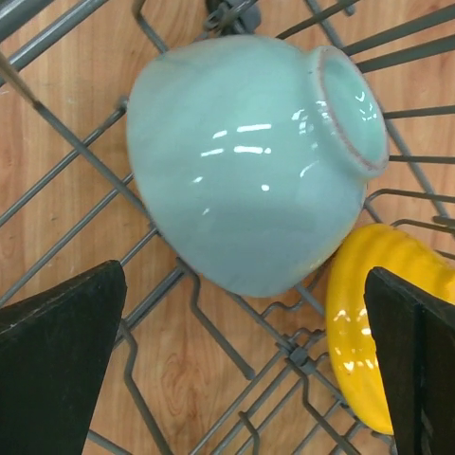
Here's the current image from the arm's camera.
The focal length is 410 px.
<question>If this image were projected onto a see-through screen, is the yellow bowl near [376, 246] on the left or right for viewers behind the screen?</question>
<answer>Left</answer>
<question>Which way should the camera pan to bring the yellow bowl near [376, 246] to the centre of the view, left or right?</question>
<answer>Right</answer>
